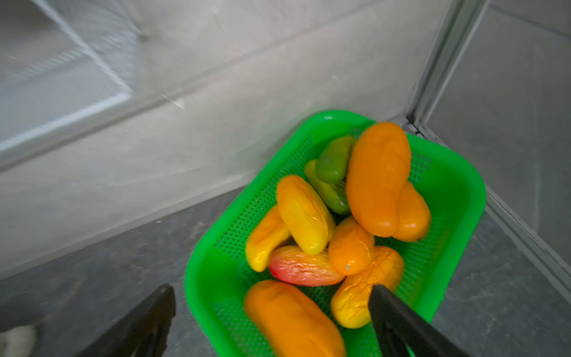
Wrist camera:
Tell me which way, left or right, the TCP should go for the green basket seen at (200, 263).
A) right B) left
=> B) left
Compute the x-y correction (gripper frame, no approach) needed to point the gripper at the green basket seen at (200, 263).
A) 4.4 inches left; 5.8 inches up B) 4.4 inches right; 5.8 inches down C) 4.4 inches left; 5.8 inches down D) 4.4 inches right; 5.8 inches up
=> C) 4.4 inches left; 5.8 inches down
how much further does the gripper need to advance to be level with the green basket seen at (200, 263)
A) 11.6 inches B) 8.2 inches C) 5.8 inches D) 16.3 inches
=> C) 5.8 inches
